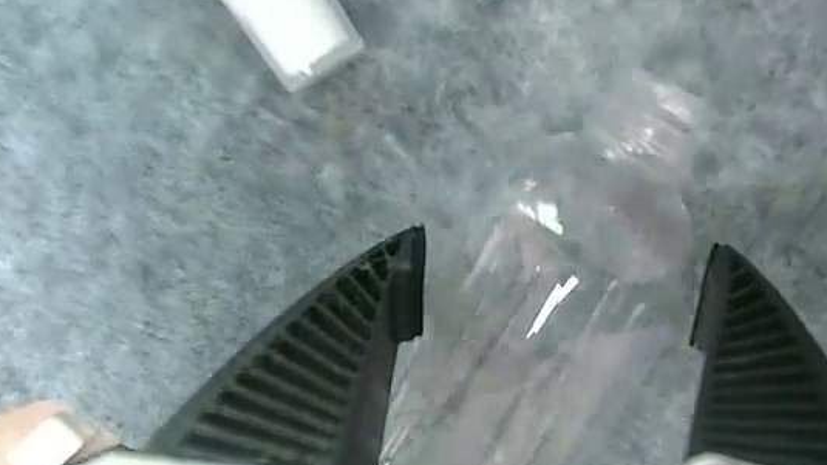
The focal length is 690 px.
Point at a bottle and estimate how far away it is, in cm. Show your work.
Location: (547, 334)
Opposite edges: (474, 258), (639, 385)
Size in the image = sqrt((639 - 474)^2 + (385 - 258)^2) = 208 px
True size ≈ 4.4 cm
Distance = focal length * true size / size in the image = 690 * 4.4 / 208 = 14.6 cm
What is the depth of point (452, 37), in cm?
14.0
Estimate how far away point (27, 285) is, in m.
0.162
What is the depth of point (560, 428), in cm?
15.2
